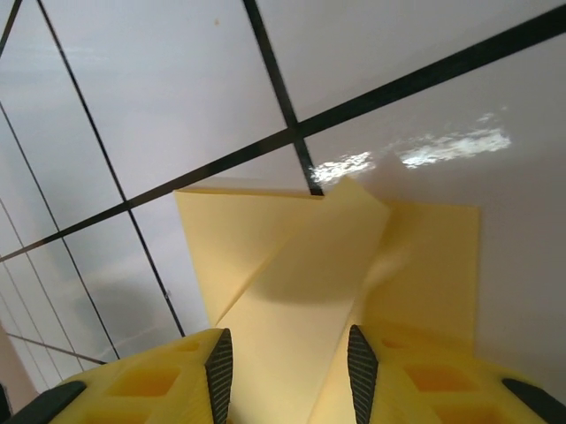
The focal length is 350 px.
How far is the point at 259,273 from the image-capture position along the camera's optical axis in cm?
11.5

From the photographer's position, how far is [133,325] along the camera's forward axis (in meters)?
0.20

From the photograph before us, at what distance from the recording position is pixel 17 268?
0.33m

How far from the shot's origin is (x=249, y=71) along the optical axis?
0.09 m

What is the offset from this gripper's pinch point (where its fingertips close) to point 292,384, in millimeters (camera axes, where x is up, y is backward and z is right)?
(-26, -31, 1)

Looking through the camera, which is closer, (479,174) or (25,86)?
(479,174)

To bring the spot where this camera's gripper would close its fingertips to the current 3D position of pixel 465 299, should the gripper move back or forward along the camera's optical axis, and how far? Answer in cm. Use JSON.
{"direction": "back", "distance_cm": 1.7}

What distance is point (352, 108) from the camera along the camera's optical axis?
3.05 inches

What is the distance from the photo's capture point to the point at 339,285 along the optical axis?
0.316ft

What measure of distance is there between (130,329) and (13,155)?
13.8cm

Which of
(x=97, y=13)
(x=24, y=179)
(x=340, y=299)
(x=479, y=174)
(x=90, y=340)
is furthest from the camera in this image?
(x=90, y=340)

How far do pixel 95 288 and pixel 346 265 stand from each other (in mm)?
185

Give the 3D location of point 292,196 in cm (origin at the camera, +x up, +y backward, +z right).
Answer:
(0.5, -9.6, 0.3)

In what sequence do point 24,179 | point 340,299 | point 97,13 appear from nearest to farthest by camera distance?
point 340,299
point 97,13
point 24,179

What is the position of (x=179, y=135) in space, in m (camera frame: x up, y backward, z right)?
(0.027, -0.117, -0.035)

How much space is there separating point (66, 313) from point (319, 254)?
263 mm

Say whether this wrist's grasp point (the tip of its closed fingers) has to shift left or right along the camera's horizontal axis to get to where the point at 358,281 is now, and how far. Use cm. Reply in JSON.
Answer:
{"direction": "right", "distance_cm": 1.8}

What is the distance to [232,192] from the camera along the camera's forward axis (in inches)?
4.34

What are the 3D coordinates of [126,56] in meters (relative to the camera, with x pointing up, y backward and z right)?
(0.055, -0.120, -0.054)

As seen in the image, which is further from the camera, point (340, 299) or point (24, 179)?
point (24, 179)

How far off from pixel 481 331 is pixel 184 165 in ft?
0.33

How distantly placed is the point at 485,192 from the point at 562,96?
0.02 metres

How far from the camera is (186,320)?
0.16 meters

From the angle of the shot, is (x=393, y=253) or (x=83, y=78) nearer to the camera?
(x=393, y=253)

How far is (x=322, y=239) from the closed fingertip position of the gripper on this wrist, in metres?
0.03

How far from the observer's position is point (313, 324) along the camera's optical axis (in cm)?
10.7

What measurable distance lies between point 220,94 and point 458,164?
6.6 cm
